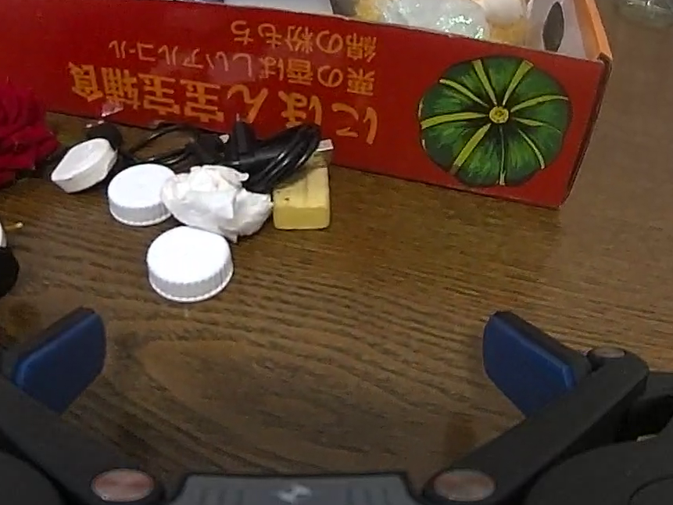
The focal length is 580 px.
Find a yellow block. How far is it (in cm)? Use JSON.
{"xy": [302, 206], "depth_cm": 21.6}
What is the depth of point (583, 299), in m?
0.191
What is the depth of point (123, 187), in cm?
22.7
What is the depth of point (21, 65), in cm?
28.1
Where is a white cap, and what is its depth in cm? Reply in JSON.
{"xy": [188, 263], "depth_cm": 19.4}
